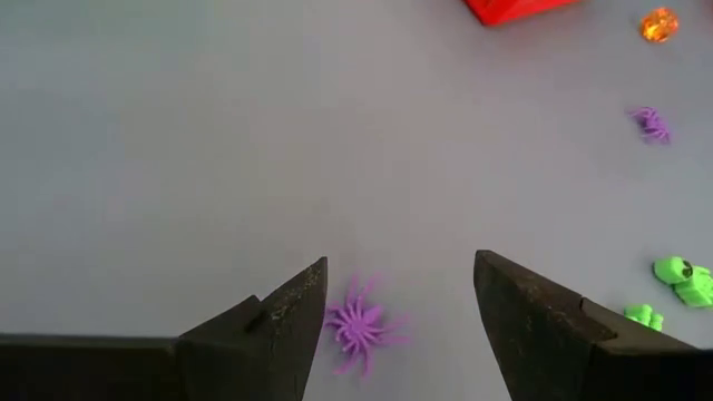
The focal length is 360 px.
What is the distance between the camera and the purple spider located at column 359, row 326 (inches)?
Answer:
5.0 inches
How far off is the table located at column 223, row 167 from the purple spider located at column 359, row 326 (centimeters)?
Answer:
7.5 centimeters
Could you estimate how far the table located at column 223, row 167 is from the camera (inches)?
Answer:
5.1 inches
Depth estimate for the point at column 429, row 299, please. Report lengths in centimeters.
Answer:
14.1 centimeters
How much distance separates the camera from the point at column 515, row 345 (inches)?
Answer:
3.1 inches
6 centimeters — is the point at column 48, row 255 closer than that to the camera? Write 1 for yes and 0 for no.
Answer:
0
